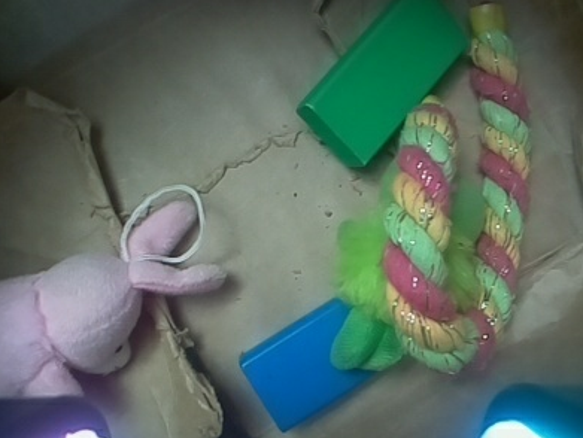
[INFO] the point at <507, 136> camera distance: 18 cm
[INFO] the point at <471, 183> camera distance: 19 cm
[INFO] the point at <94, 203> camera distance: 18 cm
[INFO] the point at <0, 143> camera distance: 18 cm
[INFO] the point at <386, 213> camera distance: 14 cm
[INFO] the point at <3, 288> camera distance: 15 cm
